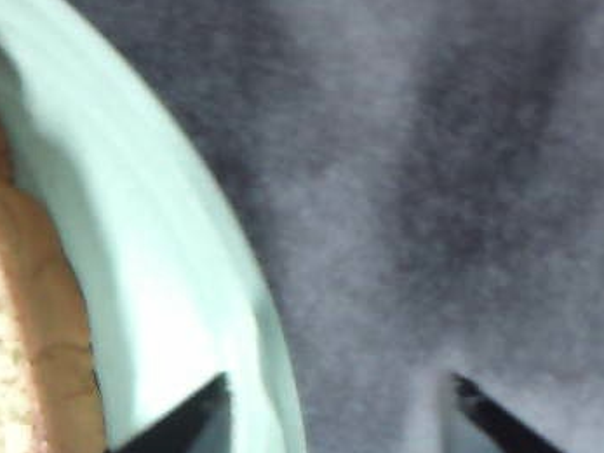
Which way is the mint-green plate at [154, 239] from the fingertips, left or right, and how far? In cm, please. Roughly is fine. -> Approximately 3 cm left.
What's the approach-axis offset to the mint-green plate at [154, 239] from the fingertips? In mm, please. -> Something like 15 mm.
